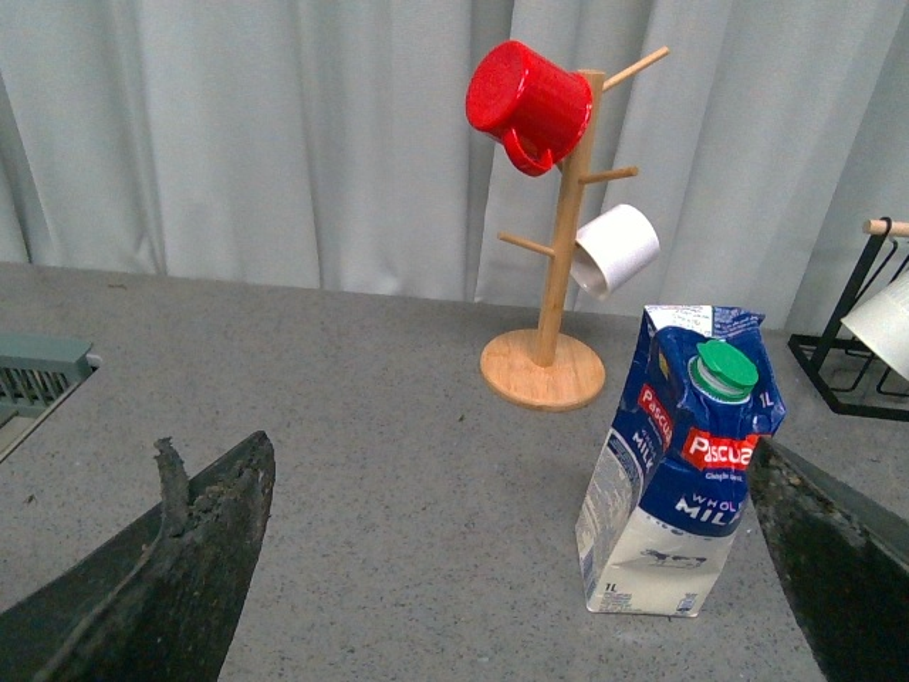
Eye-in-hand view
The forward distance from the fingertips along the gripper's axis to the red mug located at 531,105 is 35 centimeters.
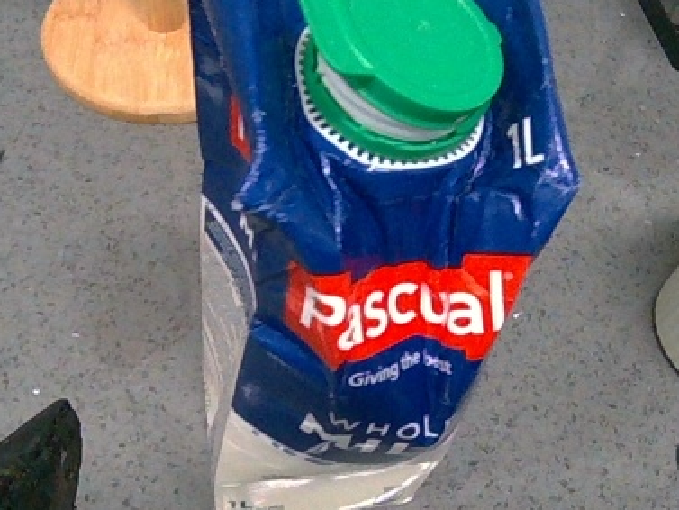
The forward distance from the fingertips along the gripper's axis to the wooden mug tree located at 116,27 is 33 centimeters.
